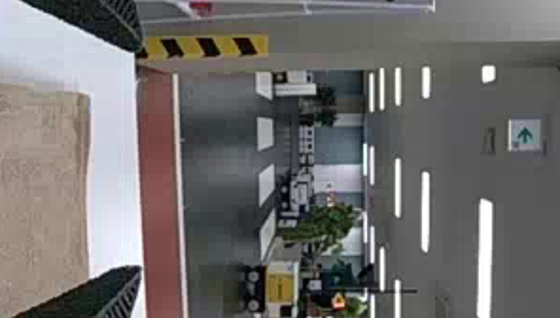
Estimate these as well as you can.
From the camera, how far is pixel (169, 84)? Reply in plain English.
From the viewpoint of this photo, pixel (169, 84) is 3.02 m away.
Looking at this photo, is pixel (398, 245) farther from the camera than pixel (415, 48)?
Yes.
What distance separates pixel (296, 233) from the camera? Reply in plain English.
Pixel (296, 233) appears at a camera distance of 8.91 m.
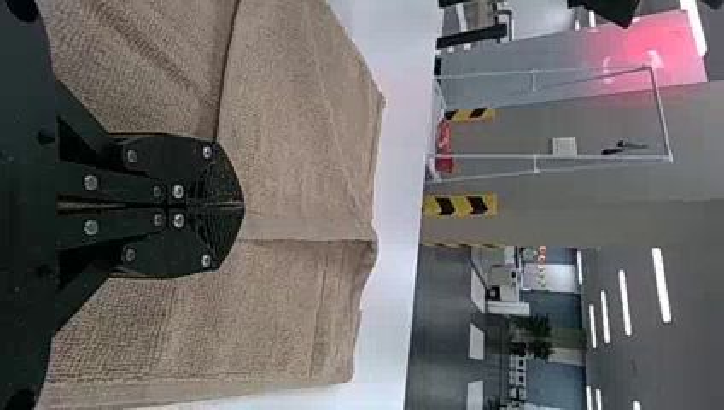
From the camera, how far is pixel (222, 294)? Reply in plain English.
From the viewpoint of this photo, pixel (222, 294) is 0.23 m away.
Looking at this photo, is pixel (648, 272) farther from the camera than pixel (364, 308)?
Yes.
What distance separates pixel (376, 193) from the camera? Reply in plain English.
Pixel (376, 193) appears at a camera distance of 0.47 m.
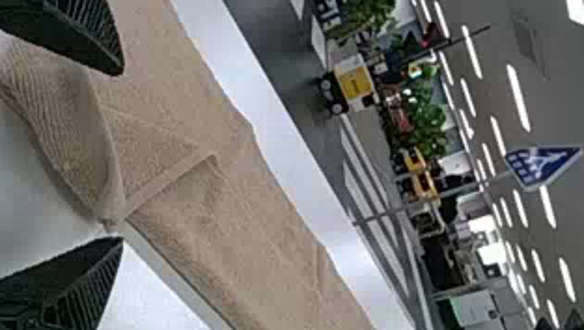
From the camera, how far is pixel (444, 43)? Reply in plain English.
From the viewpoint of this photo, pixel (444, 43) is 6.45 m away.
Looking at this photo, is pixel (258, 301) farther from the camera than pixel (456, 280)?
No.
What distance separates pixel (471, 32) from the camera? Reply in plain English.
Pixel (471, 32) appears at a camera distance of 7.92 m.
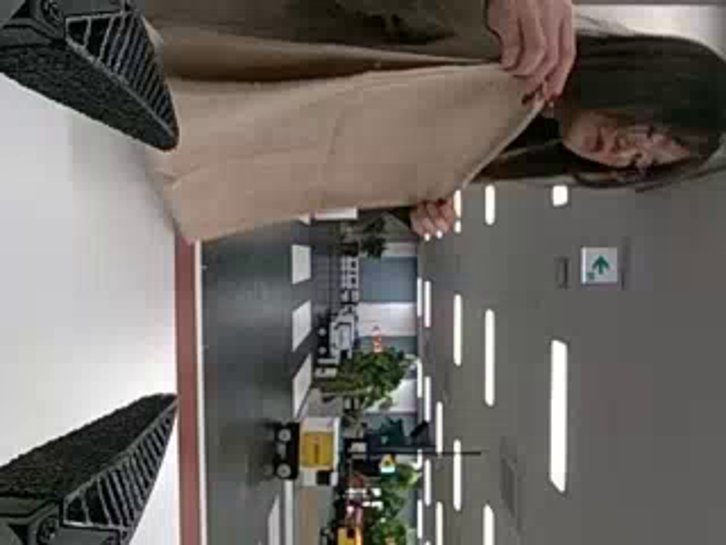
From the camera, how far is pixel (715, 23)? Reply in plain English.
From the viewpoint of this photo, pixel (715, 23) is 2.10 m away.
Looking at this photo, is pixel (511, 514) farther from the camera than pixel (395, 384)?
No.
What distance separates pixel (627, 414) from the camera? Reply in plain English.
Pixel (627, 414) appears at a camera distance of 3.07 m.
